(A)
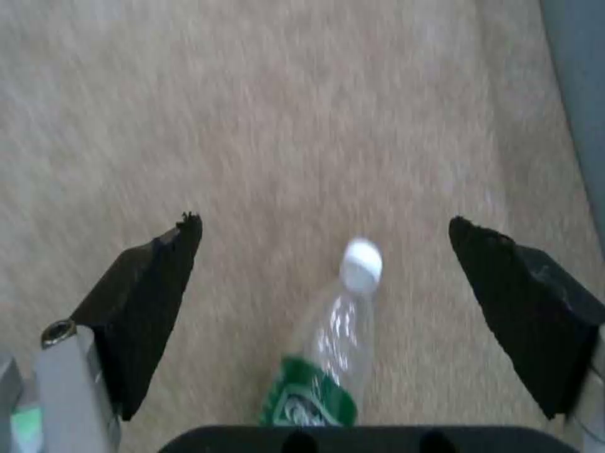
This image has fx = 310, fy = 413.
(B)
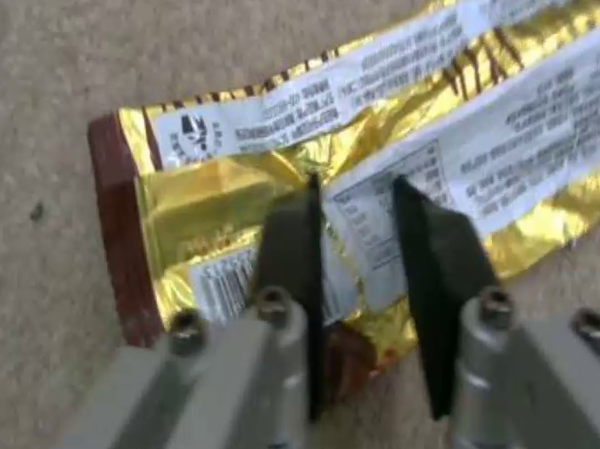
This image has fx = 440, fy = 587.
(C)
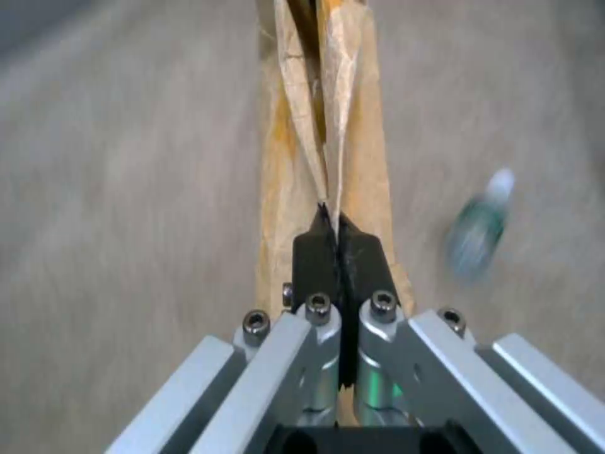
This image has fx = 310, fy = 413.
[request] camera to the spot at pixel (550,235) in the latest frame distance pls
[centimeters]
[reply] The camera is 47.8 centimetres from the spot at pixel (550,235) in the latest frame.
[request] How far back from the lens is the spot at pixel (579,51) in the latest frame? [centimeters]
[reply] About 75.8 centimetres.
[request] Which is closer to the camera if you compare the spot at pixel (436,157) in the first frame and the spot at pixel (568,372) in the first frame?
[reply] Going with the spot at pixel (568,372) in the first frame.
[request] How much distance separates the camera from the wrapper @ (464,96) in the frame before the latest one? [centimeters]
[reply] Somewhere near 12.4 centimetres.
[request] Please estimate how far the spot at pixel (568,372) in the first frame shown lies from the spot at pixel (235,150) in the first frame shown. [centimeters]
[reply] roughly 26.0 centimetres
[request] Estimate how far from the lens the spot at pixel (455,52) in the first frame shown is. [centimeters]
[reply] Somewhere near 42.0 centimetres.
